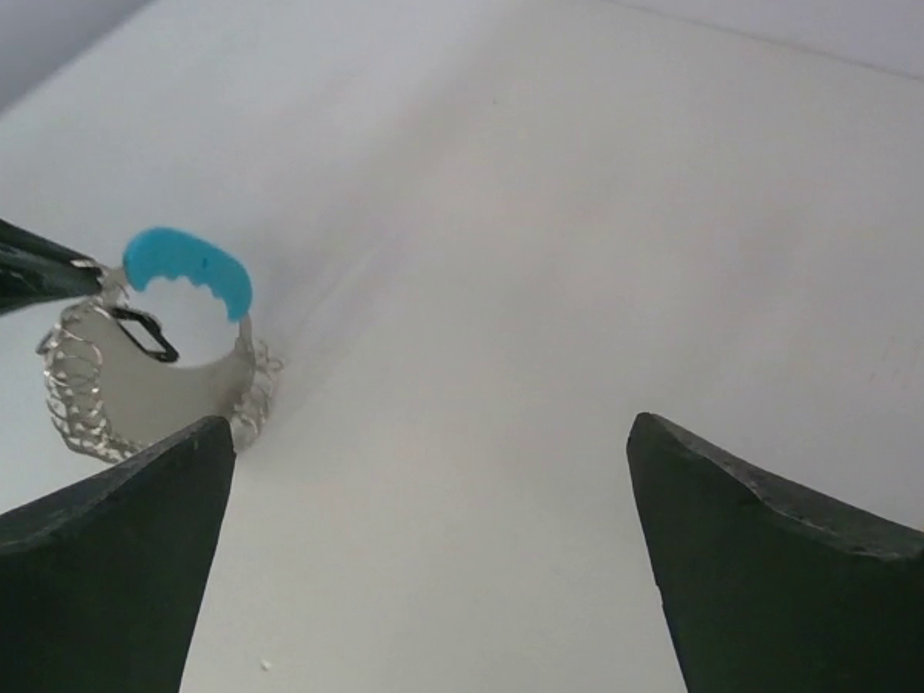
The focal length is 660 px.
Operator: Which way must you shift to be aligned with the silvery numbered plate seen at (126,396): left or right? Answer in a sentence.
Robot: From the hand's current position, the silvery numbered plate seen at (126,396) is to the left.
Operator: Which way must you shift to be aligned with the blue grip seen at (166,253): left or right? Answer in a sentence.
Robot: From the hand's current position, the blue grip seen at (166,253) is to the left.
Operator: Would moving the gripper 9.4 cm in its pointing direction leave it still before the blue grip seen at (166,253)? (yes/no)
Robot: yes
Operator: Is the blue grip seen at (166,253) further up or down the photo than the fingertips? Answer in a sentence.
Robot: In the photo, the blue grip seen at (166,253) appears further up.
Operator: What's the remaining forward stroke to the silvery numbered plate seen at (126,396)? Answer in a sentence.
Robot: Only counting the approach direction, the silvery numbered plate seen at (126,396) is forward of the fingertip plane by 4.1 in.
